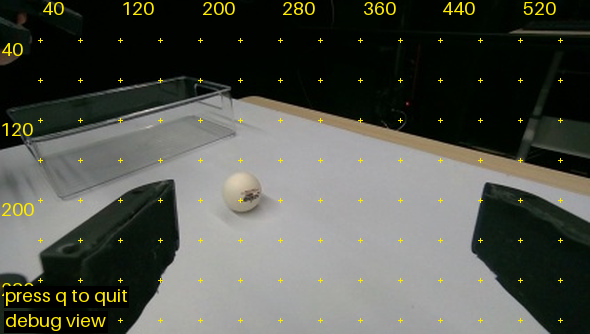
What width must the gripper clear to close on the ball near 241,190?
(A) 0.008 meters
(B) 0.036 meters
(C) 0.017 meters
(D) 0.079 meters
(B) 0.036 meters
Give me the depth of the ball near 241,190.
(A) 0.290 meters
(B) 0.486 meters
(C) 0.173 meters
(A) 0.290 meters
